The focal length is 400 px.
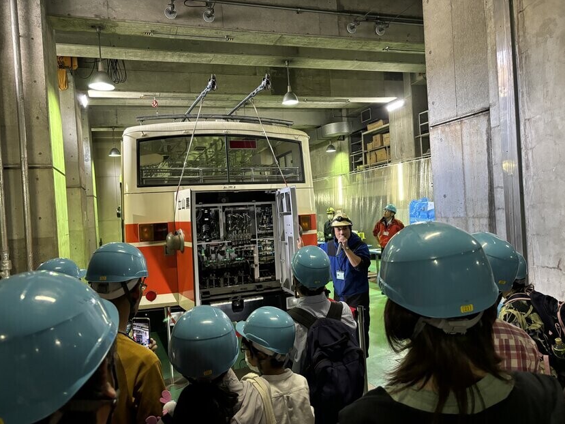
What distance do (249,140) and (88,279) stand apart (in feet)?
12.4

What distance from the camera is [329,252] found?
4731mm

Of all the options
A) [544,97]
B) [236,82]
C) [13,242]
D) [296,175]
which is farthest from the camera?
[236,82]

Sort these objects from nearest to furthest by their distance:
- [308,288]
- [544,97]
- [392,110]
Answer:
[308,288]
[544,97]
[392,110]

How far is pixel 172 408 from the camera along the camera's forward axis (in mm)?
1520

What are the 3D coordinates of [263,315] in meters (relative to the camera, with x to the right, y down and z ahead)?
(-0.10, 0.54, 2.07)

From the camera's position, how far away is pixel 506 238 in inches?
167

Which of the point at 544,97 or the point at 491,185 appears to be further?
the point at 491,185

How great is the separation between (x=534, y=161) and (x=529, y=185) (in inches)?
9.7

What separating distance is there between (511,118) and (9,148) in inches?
216

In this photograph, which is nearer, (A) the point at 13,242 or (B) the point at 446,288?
(B) the point at 446,288

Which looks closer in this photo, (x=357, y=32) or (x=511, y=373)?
(x=511, y=373)

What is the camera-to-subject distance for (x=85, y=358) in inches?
34.1

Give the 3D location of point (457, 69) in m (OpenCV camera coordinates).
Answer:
(2.12, -1.72, 4.78)

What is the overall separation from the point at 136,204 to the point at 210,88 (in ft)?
5.67

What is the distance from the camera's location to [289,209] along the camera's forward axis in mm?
4969

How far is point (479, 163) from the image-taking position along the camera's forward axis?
15.1ft

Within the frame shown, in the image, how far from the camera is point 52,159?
4783 millimetres

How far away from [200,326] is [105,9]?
5.55 metres

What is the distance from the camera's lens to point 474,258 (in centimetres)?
117

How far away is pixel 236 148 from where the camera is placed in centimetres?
545

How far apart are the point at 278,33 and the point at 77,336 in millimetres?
6350

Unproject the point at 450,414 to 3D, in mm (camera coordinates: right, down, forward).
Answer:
(396, 477, 932)
